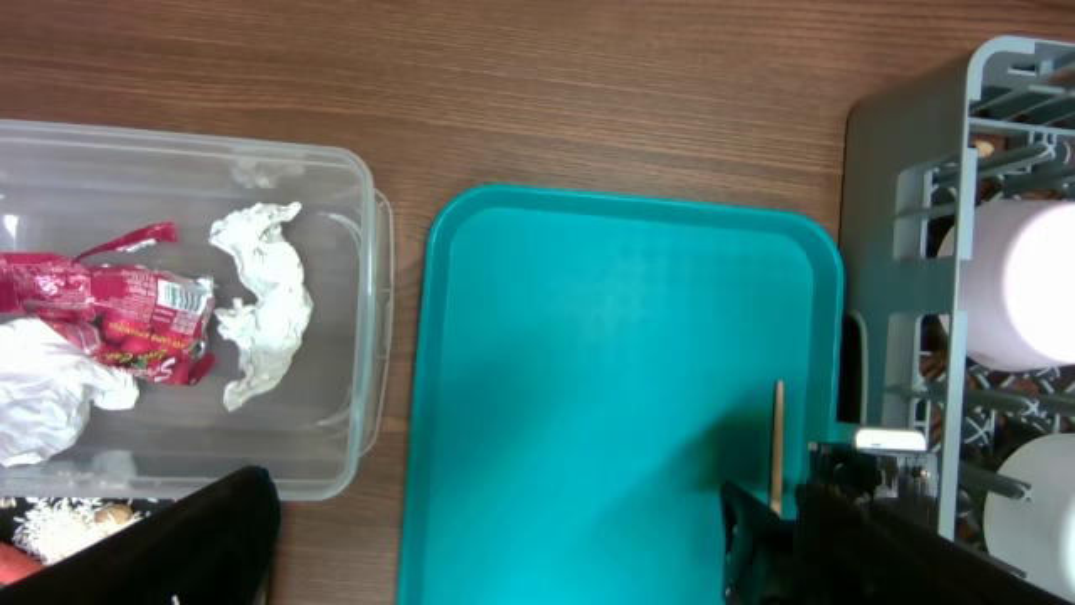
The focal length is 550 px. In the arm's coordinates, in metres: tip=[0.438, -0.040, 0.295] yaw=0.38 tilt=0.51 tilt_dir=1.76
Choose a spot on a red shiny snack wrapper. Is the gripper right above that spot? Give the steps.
Red shiny snack wrapper: pixel (128, 311)
Going straight down, the gripper lands at: (494, 369)
Error right in the image ≈ -0.237 m
Error up in the image ≈ 0.038 m
Image right, in the arm's axes = (cos(yaw), sin(yaw)) = (cos(0.38), sin(0.38)) = (0.929, 0.371)
Image up, in the arm's axes = (-sin(yaw), cos(yaw)) = (-0.371, 0.929)
Move = error right × image right + error up × image up = -0.237 × (0.929, 0.371) + 0.038 × (-0.371, 0.929) = (-0.234, -0.053) m
Target = tip + move = (0.438, -0.040) + (-0.234, -0.053) = (0.204, -0.093) m
Distance to move = √((-0.234)² + (-0.053)²) = 0.240 m
Lined up (within 0.02 m)? 0.240 ≥ 0.02, so no
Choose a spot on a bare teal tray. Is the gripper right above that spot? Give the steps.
Bare teal tray: pixel (625, 311)
Going straight down, the gripper lands at: (494, 369)
Error right in the image ≈ 0.095 m
Error up in the image ≈ 0.043 m
Image right, in the arm's axes = (cos(yaw), sin(yaw)) = (cos(0.38), sin(0.38)) = (0.929, 0.371)
Image up, in the arm's axes = (-sin(yaw), cos(yaw)) = (-0.371, 0.929)
Move = error right × image right + error up × image up = 0.095 × (0.929, 0.371) + 0.043 × (-0.371, 0.929) = (0.072, 0.075) m
Target = tip + move = (0.438, -0.040) + (0.072, 0.075) = (0.510, 0.035) m
Distance to move = √(0.072² + 0.075²) = 0.104 m
Lined up (within 0.02 m)? 0.104 ≥ 0.02, so no
